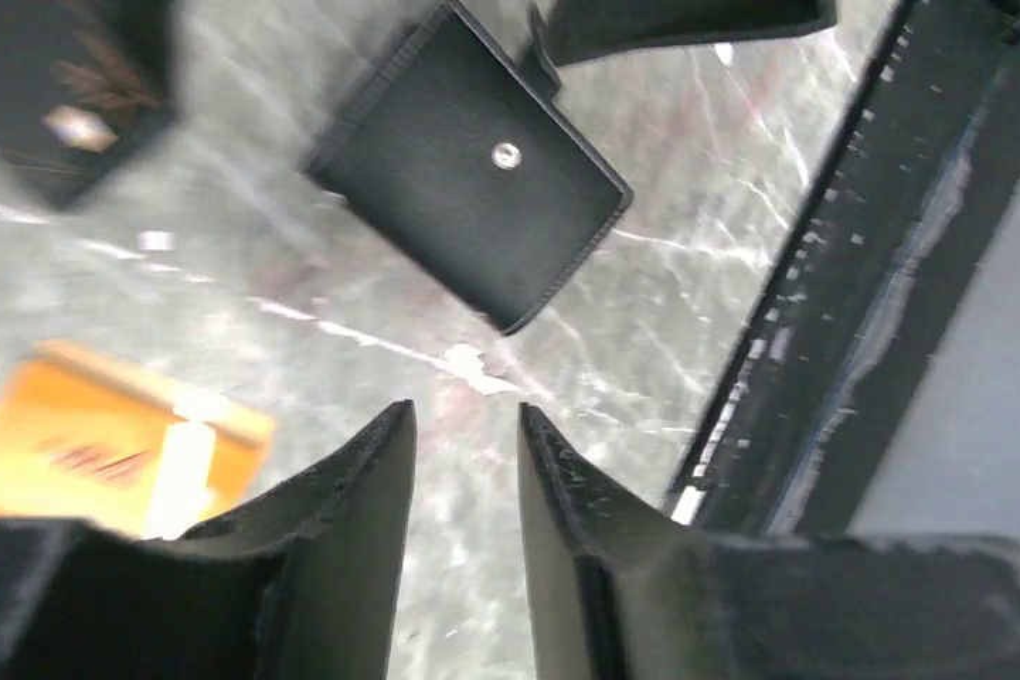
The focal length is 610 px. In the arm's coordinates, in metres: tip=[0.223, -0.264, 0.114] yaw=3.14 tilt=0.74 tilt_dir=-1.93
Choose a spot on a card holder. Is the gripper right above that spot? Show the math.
Card holder: pixel (47, 70)
Where the gripper would land: (395, 334)
Offset right in the picture ≈ -0.109 m
Offset up in the picture ≈ 0.093 m
Picture right, in the arm's axes = (cos(yaw), sin(yaw)) = (cos(3.14), sin(3.14)) = (-1.000, 0.002)
Picture up, in the arm's axes = (-sin(yaw), cos(yaw)) = (-0.002, -1.000)
Move = offset right × picture right + offset up × picture up = -0.109 × (-1.000, 0.002) + 0.093 × (-0.002, -1.000) = (0.109, -0.093) m
Target = tip + move = (0.223, -0.264) + (0.109, -0.093) = (0.332, -0.357) m
Distance to move = √(0.109² + (-0.093)²) = 0.143 m
Lined up (within 0.02 m)? 0.143 ≥ 0.02, so no
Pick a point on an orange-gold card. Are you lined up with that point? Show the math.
Orange-gold card: pixel (55, 454)
Where the gripper would land: (395, 334)
Offset right in the picture ≈ -0.124 m
Offset up in the picture ≈ -0.036 m
Picture right, in the arm's axes = (cos(yaw), sin(yaw)) = (cos(3.14), sin(3.14)) = (-1.000, 0.002)
Picture up, in the arm's axes = (-sin(yaw), cos(yaw)) = (-0.002, -1.000)
Move = offset right × picture right + offset up × picture up = -0.124 × (-1.000, 0.002) + (-0.036) × (-0.002, -1.000) = (0.124, 0.036) m
Target = tip + move = (0.223, -0.264) + (0.124, 0.036) = (0.347, -0.228) m
Distance to move = √(0.124² + 0.036²) = 0.129 m
Lined up (within 0.02 m)? 0.129 ≥ 0.02, so no
